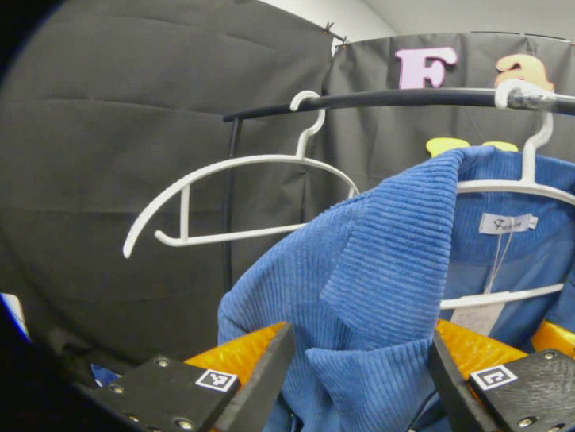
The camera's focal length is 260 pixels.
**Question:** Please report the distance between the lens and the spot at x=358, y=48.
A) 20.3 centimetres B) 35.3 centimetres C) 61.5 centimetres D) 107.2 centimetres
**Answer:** D) 107.2 centimetres

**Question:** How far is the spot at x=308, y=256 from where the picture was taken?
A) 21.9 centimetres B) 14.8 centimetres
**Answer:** B) 14.8 centimetres

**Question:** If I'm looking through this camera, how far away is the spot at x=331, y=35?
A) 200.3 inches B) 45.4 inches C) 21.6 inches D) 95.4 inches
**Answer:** B) 45.4 inches

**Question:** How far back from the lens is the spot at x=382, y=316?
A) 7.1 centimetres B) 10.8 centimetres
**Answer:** B) 10.8 centimetres

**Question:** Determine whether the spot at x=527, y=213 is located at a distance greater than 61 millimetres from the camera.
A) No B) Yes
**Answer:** B) Yes

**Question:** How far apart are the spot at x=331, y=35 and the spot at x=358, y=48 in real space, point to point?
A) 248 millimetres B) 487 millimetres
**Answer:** A) 248 millimetres

